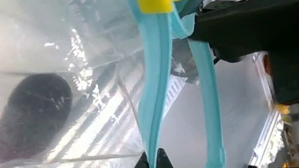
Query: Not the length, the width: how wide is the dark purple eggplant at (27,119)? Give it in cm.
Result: 7.0 cm
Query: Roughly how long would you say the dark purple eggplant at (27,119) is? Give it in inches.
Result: 4.2 in
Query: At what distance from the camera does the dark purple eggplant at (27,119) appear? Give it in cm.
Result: 33.7 cm
